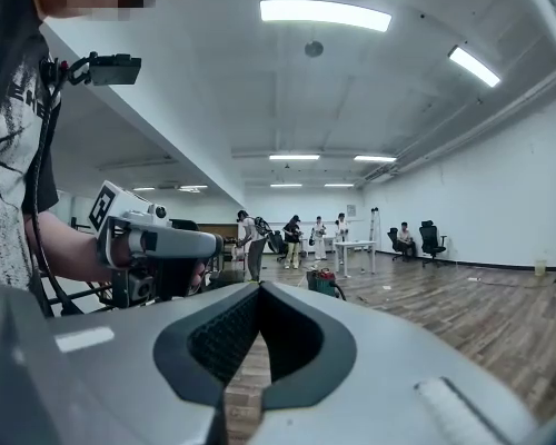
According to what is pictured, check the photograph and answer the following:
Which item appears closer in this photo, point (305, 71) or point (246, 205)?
point (305, 71)

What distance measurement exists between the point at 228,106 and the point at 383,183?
5965 millimetres

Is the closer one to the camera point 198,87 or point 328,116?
point 198,87

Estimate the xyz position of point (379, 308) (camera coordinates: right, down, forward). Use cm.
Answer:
(135.1, 115.8, 199.5)

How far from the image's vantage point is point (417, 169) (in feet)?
13.747

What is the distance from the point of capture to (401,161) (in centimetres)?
442.3

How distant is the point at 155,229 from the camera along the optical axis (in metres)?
0.157

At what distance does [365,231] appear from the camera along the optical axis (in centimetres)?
647.0

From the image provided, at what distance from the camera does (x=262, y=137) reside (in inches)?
164.92

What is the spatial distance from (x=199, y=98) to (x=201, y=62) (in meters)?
0.607

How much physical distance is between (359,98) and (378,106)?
0.562 meters

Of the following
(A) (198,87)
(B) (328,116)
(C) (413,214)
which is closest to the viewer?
(A) (198,87)

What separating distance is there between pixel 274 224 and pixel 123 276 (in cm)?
622.5

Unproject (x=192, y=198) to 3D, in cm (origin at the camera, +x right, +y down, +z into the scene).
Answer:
(-321.9, -86.8, 586.2)

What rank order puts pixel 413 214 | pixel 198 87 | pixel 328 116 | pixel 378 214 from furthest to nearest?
pixel 378 214 > pixel 413 214 > pixel 328 116 > pixel 198 87

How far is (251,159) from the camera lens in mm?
5110

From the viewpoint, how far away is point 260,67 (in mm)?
2110

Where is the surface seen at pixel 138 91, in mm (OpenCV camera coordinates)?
(-1146, -1063, 872)

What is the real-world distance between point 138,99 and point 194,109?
134.0 cm

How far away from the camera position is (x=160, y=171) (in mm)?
4954

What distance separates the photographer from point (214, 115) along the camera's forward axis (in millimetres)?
2936

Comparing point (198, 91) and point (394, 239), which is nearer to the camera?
point (198, 91)

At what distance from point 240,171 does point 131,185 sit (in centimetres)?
486.6
